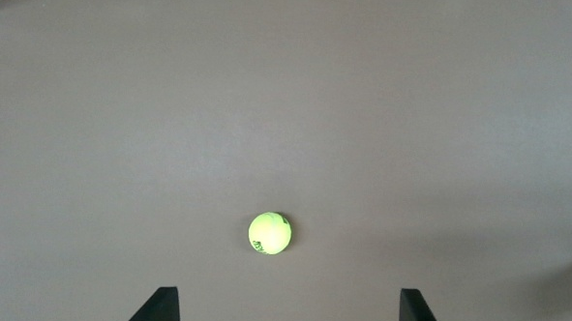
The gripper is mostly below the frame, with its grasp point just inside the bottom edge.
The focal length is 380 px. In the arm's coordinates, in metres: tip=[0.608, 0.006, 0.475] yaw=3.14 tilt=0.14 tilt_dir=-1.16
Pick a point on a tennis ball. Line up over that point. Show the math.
Tennis ball: pixel (269, 229)
Where the gripper would land: (323, 215)
Offset right in the image ≈ -0.083 m
Offset up in the image ≈ -0.015 m
Image right, in the arm's axes = (cos(yaw), sin(yaw)) = (cos(3.14), sin(3.14)) = (-1.000, 0.002)
Image up, in the arm's axes = (-sin(yaw), cos(yaw)) = (-0.002, -1.000)
Move = offset right × image right + offset up × image up = -0.083 × (-1.000, 0.002) + (-0.015) × (-0.002, -1.000) = (0.083, 0.015) m
New position = tip + move = (0.608, 0.006) + (0.083, 0.015) = (0.691, 0.021) m
Distance to move = √(0.083² + 0.015²) = 0.084 m
Lined up already (within 0.02 m)? 0.084 ≥ 0.02, so no
